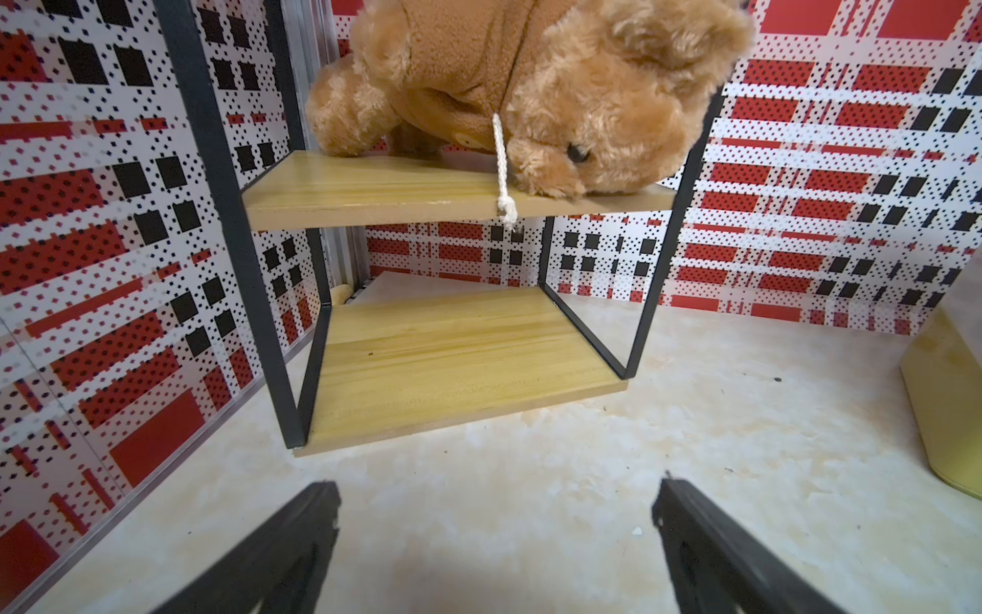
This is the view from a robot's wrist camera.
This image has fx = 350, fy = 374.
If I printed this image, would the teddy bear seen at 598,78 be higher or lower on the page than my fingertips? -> In the image, the teddy bear seen at 598,78 appears higher than the fingertips.
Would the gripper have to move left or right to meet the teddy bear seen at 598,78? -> The teddy bear seen at 598,78? right.
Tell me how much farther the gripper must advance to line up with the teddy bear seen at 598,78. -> Something like 141 mm.
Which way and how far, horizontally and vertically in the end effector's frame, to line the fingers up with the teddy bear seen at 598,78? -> Shift 52 mm right and 104 mm up.
